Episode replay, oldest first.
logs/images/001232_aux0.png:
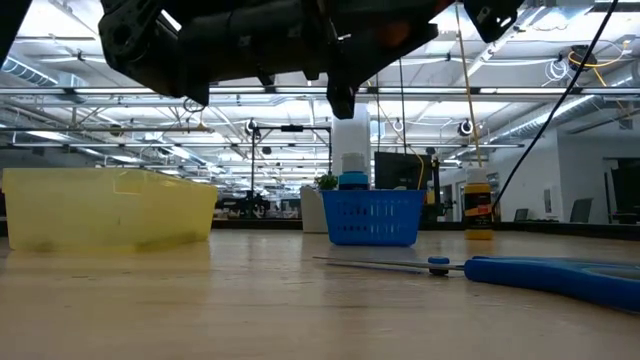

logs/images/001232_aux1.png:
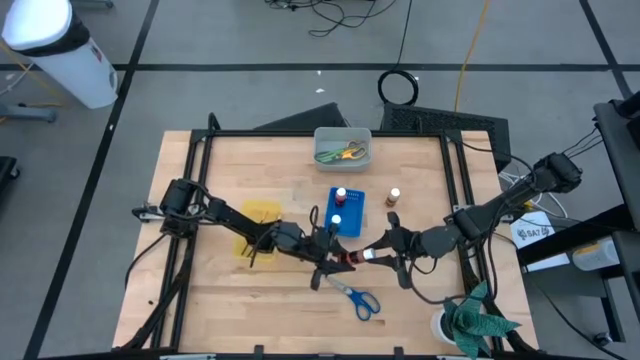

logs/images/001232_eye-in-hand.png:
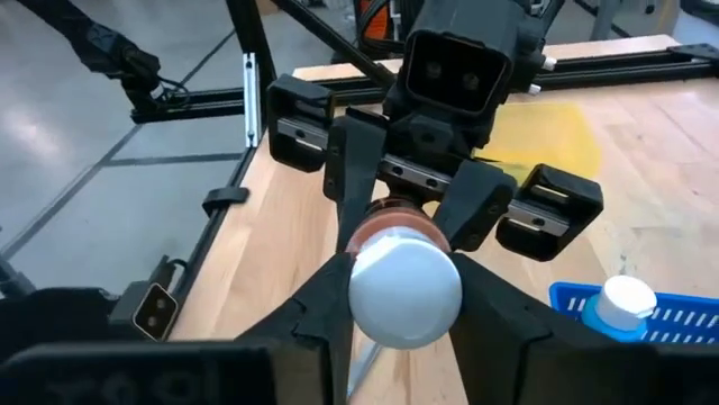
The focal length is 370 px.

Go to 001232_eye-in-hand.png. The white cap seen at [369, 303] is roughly 2.7 cm across.
